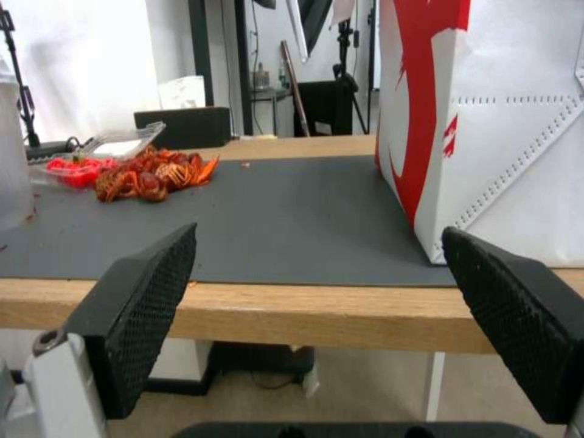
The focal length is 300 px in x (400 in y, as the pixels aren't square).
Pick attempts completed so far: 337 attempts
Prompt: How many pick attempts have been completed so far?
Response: So far, 337 pick attempts have been completed.

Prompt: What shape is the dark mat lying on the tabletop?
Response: The dark mat looks rectangular.

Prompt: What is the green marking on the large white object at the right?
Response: The marking on the large white object is red, not green, and looks like bold brushstrokes.

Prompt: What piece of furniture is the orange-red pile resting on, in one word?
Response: Table

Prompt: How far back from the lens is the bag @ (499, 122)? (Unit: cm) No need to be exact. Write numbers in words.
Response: twenty centimetres

